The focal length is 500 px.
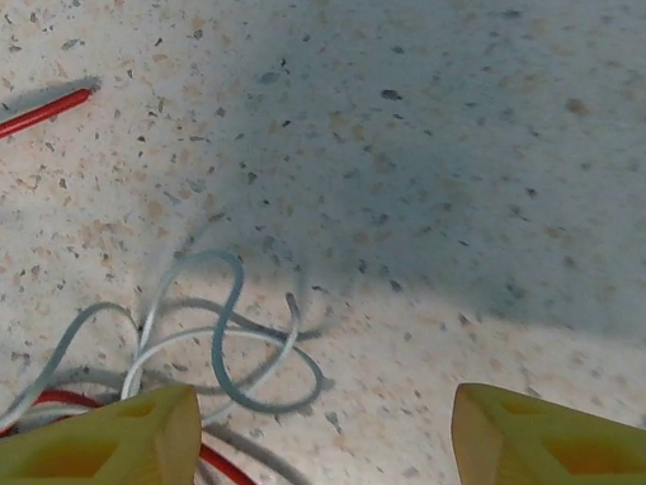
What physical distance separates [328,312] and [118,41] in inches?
3.32

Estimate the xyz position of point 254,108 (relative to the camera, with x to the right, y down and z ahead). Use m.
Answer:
(-0.016, -0.032, 0.117)

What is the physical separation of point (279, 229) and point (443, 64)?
0.053 meters

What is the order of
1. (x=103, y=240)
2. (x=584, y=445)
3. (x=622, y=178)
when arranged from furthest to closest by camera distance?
(x=103, y=240), (x=622, y=178), (x=584, y=445)

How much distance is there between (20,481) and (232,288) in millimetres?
66

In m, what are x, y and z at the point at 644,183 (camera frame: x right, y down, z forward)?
(0.069, -0.013, 0.106)

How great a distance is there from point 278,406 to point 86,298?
5.7 cm

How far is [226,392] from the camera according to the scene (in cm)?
12.6

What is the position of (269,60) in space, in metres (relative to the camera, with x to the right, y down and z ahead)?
(-0.013, -0.043, 0.115)

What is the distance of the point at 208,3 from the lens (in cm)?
11.6

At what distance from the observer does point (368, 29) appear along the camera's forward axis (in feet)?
0.364

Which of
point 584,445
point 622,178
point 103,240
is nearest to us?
point 584,445

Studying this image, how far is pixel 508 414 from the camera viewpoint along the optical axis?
0.078 m

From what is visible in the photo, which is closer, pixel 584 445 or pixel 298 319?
pixel 584 445

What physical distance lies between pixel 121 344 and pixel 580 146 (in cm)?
12.0

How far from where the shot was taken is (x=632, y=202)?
0.107 metres

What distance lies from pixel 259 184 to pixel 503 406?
0.233 ft

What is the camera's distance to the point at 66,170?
4.97 inches

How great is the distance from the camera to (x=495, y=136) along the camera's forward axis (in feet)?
0.359

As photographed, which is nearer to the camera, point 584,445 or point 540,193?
point 584,445

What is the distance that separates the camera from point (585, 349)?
11.2 cm

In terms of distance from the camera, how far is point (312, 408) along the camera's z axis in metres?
0.123
